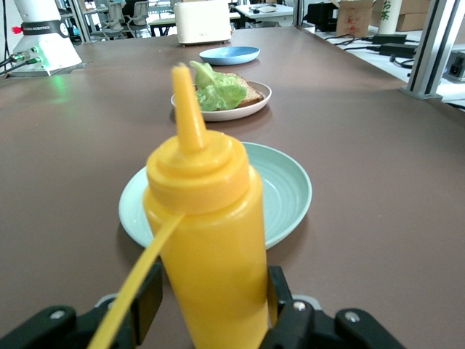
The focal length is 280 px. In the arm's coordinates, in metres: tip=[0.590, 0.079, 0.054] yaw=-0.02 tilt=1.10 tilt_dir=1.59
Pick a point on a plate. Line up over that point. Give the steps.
Plate: at (285, 178)
Where the gripper would land: (225, 330)
Offset right in the image ~ 0.068 m
Offset up in the image ~ 0.164 m
Image right, in the arm's axes = (cos(yaw), sin(yaw)) = (cos(-0.02), sin(-0.02)) = (1.000, -0.020)
Image up, in the arm's axes = (-sin(yaw), cos(yaw)) = (0.020, 1.000)
Move = offset right * image right + offset up * image up = 0.068 * (1.000, -0.020) + 0.164 * (0.020, 1.000) = (0.071, 0.163) m
Goal = tip + move = (0.590, 0.079) + (0.071, 0.163) = (0.661, 0.242) m
Length of the move = sqrt(0.071**2 + 0.163**2) = 0.178 m
Lined up to begin with (within 0.02 m)? 0.178 >= 0.02, so no
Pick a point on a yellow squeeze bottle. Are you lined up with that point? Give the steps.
Yellow squeeze bottle: at (202, 177)
Where the gripper would land: (225, 330)
Offset right in the image ~ 0.007 m (measured in the arm's xy plane; from this camera angle, the point appears left of the landing spot)
Offset up in the image ~ -0.030 m (measured in the arm's xy plane; from this camera angle, the point appears above the landing spot)
Image right, in the arm's axes = (cos(yaw), sin(yaw)) = (cos(-0.02), sin(-0.02)) = (1.000, -0.020)
Image up, in the arm's axes = (-sin(yaw), cos(yaw)) = (0.020, 1.000)
Move = offset right * image right + offset up * image up = 0.007 * (1.000, -0.020) + (-0.030) * (0.020, 1.000) = (0.006, -0.030) m
Goal = tip + move = (0.590, 0.079) + (0.006, -0.030) = (0.596, 0.049) m
Length of the move = sqrt(0.006**2 + (-0.030)**2) = 0.031 m
Lined up (within 0.02 m)? 0.031 >= 0.02, so no
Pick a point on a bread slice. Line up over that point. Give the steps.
Bread slice: at (254, 96)
Where the gripper would land: (225, 330)
Offset right in the image ~ 0.053 m
Offset up in the image ~ 0.432 m
Image right, in the arm's axes = (cos(yaw), sin(yaw)) = (cos(-0.02), sin(-0.02)) = (1.000, -0.020)
Image up, in the arm's axes = (-sin(yaw), cos(yaw)) = (0.020, 1.000)
Move = offset right * image right + offset up * image up = 0.053 * (1.000, -0.020) + 0.432 * (0.020, 1.000) = (0.062, 0.431) m
Goal = tip + move = (0.590, 0.079) + (0.062, 0.431) = (0.652, 0.510) m
Length of the move = sqrt(0.062**2 + 0.431**2) = 0.435 m
Lined up to begin with (within 0.02 m)? 0.435 >= 0.02, so no
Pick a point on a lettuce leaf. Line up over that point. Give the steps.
Lettuce leaf: at (220, 91)
Where the gripper would land: (225, 330)
Offset right in the image ~ -0.010 m
Offset up in the image ~ 0.421 m
Image right, in the arm's axes = (cos(yaw), sin(yaw)) = (cos(-0.02), sin(-0.02)) = (1.000, -0.020)
Image up, in the arm's axes = (-sin(yaw), cos(yaw)) = (0.020, 1.000)
Move = offset right * image right + offset up * image up = -0.010 * (1.000, -0.020) + 0.421 * (0.020, 1.000) = (-0.002, 0.421) m
Goal = tip + move = (0.590, 0.079) + (-0.002, 0.421) = (0.588, 0.500) m
Length of the move = sqrt((-0.002)**2 + 0.421**2) = 0.421 m
Lined up to begin with (within 0.02 m)? 0.421 >= 0.02, so no
